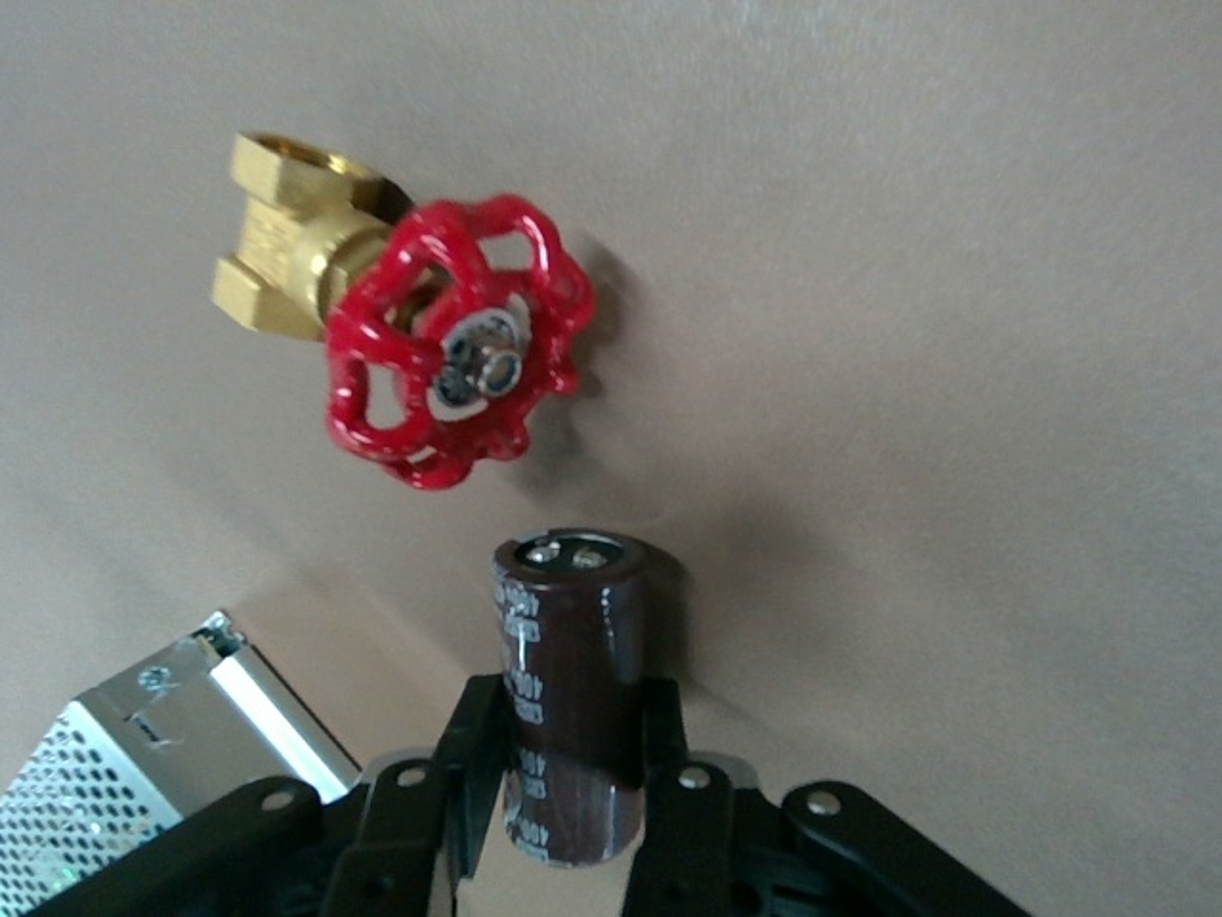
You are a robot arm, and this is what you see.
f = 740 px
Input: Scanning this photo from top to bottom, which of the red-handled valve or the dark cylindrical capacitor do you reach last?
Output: The dark cylindrical capacitor.
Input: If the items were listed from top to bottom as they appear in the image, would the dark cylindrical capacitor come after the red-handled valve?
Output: Yes.
